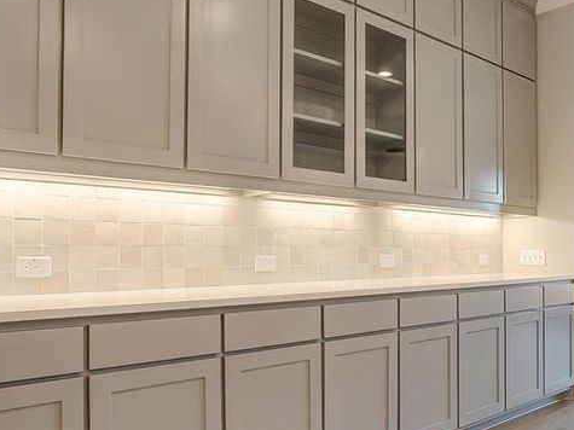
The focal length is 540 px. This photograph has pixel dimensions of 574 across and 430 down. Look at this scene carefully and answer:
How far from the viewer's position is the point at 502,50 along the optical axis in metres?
3.73

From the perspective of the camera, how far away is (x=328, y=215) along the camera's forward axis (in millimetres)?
3088

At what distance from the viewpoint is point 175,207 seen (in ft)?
8.34

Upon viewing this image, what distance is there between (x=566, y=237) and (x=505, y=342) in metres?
1.14

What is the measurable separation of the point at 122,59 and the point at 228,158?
1.77 ft

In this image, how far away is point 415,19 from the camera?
3.18 m

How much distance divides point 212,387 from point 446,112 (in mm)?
2251

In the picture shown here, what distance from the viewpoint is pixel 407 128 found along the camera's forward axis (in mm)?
3098

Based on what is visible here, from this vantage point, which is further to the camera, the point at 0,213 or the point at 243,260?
the point at 243,260

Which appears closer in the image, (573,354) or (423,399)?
(423,399)

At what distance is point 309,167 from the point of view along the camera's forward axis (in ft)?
8.74

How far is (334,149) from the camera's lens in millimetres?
2763

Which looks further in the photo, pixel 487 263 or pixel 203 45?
pixel 487 263

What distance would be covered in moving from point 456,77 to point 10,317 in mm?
2811

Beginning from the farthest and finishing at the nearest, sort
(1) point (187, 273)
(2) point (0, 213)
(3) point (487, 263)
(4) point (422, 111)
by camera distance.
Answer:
(3) point (487, 263), (4) point (422, 111), (1) point (187, 273), (2) point (0, 213)

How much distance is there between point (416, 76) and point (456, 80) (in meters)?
0.38

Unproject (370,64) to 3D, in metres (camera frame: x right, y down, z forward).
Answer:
(0.47, -0.82, 3.00)

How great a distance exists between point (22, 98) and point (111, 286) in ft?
2.59

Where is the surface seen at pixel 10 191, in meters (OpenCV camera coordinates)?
(-1.02, -0.08, 2.19)

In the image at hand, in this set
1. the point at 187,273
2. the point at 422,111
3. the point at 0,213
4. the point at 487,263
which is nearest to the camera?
the point at 0,213

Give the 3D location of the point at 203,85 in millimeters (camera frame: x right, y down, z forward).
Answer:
(-331, -530, 2356)

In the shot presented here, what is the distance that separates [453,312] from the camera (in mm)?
2795

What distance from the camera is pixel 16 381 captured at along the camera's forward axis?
1.63 meters
